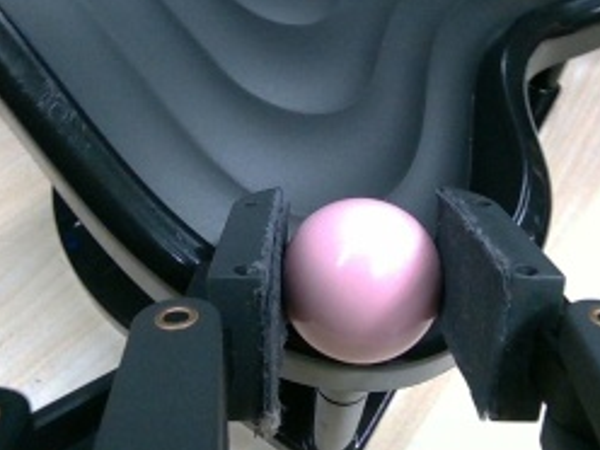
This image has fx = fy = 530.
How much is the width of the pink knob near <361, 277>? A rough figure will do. 3 cm
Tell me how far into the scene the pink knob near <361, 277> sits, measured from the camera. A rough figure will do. 9 cm
